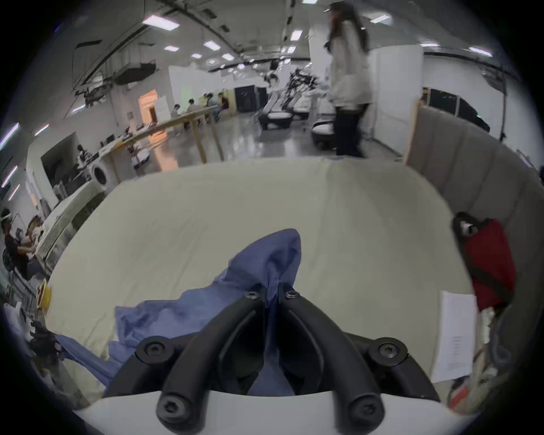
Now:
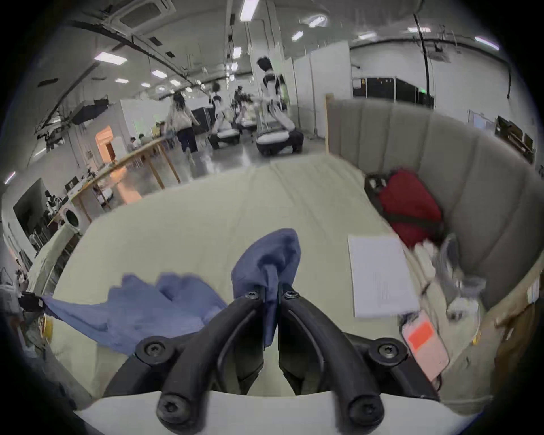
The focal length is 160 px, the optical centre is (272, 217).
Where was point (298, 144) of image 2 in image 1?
[356, 142]
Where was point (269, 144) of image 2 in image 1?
[329, 135]
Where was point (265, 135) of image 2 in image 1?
[325, 125]
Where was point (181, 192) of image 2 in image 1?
[233, 173]
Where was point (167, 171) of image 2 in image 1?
[210, 144]
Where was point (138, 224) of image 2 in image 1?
[173, 203]
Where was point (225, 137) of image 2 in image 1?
[277, 119]
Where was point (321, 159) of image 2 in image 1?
[402, 172]
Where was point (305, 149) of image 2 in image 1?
[363, 150]
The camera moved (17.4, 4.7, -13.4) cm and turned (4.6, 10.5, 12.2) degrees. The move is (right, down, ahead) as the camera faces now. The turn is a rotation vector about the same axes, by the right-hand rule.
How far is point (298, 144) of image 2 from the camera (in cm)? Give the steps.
Match in image 1: (356, 142)
Lens distortion: too large to triangulate
Depth by eye ≈ 219.7 cm
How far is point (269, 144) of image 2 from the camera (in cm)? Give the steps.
Match in image 1: (329, 135)
Lens distortion: too large to triangulate
Depth by eye ≈ 214.8 cm
